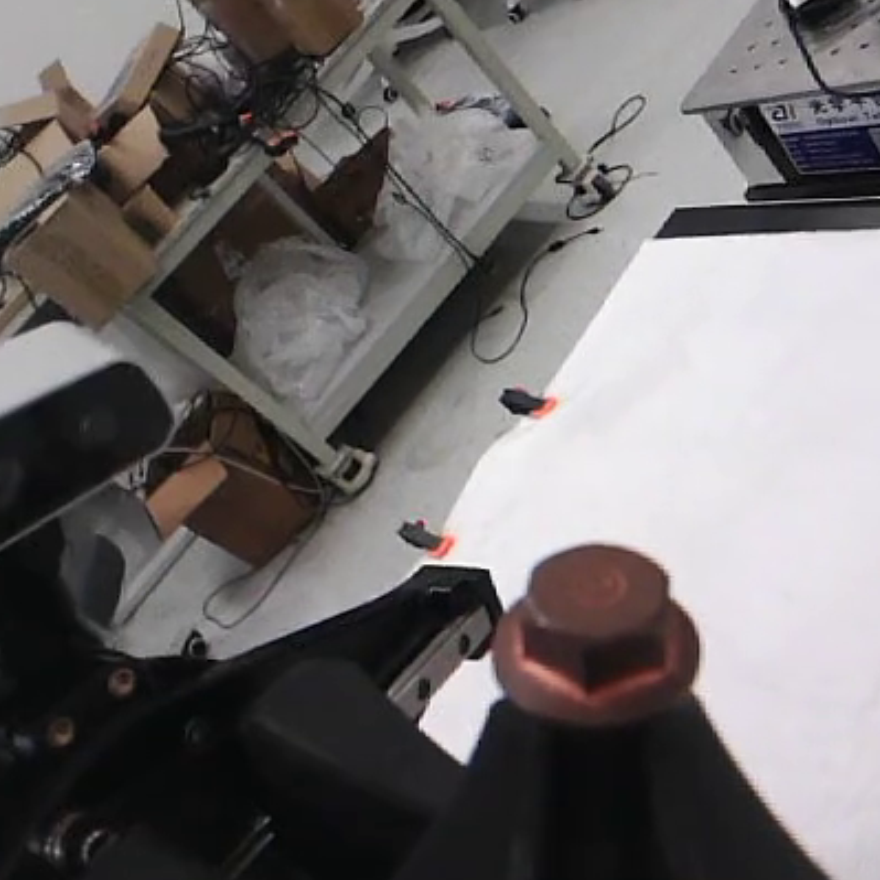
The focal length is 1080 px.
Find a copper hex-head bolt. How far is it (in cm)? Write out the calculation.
Pixel: (596, 649)
Edges: (503, 685), (670, 601)
Span in the image = √((670 − 503)² + (685 − 601)²) = 187 px
True span ≈ 1.7 cm
Depth = focal length × true span / span in the image = 1080 × 1.7 / 187 = 9.8 cm
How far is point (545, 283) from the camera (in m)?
2.517
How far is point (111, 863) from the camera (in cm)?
14.5
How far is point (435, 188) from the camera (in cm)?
266.8
